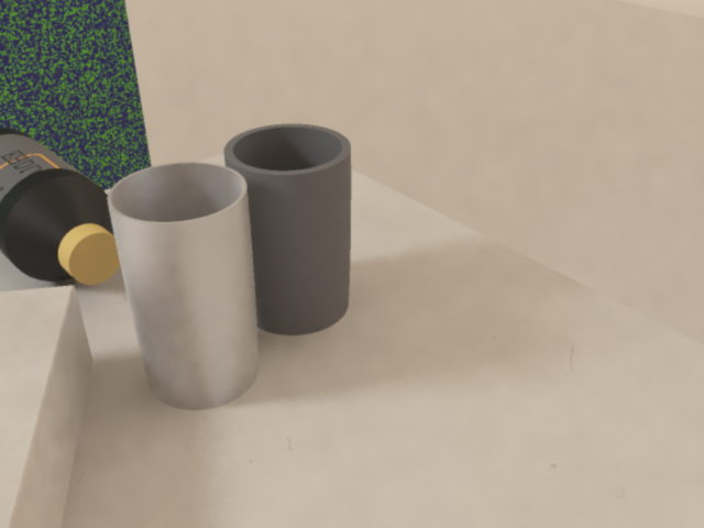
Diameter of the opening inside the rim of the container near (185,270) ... 5.5 centimetres
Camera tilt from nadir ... 58 degrees
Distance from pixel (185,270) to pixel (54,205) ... 13.8 centimetres
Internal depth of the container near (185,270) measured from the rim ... 9.7 centimetres
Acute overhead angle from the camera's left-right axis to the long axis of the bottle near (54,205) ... 48 degrees
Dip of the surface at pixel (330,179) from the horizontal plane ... 90 degrees
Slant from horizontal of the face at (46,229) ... 55 degrees
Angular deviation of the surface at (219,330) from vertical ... 1 degree
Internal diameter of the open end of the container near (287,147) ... 5.4 centimetres
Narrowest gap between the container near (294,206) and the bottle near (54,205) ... 6.2 centimetres
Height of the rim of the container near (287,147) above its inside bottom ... 8.6 centimetres
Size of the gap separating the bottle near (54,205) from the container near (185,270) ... 5.4 centimetres
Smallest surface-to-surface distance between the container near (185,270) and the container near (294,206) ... 1.2 centimetres
